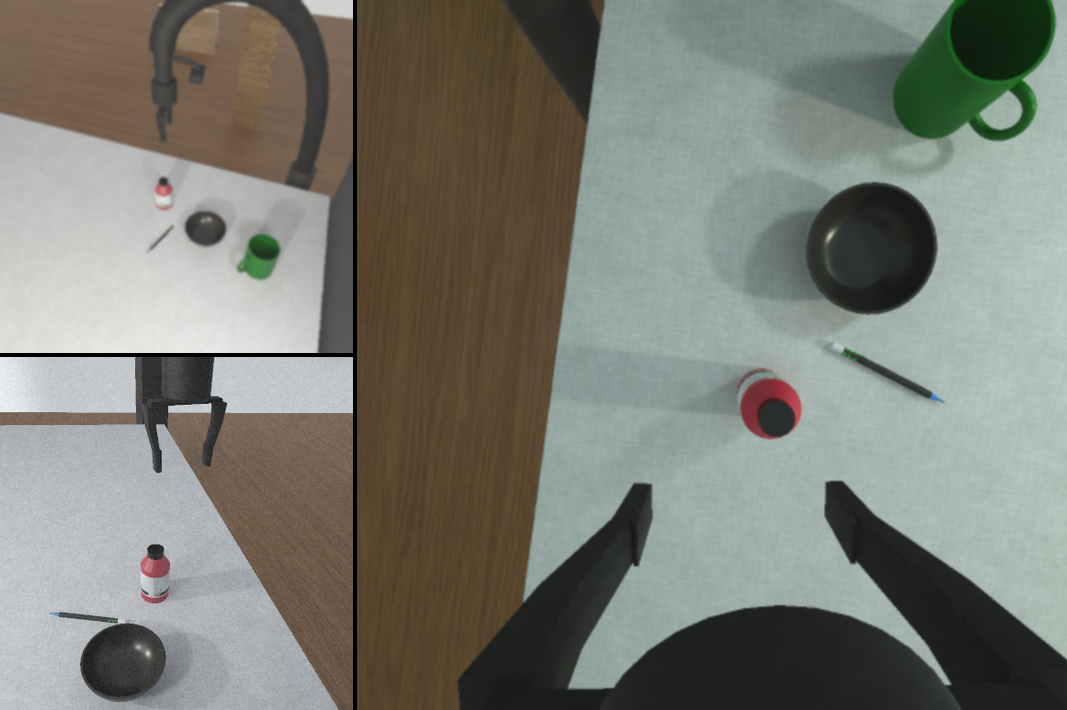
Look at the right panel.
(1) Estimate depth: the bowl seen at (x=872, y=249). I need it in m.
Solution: About 0.409 m.
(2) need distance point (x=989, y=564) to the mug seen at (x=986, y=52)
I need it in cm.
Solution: About 52.2 cm.
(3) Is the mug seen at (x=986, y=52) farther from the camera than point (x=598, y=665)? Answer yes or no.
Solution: No.
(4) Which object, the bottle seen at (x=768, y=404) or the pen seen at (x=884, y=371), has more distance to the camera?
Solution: The pen.
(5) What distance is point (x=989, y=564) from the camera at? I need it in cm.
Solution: About 44.3 cm.
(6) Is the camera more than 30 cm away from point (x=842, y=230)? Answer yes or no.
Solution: Yes.
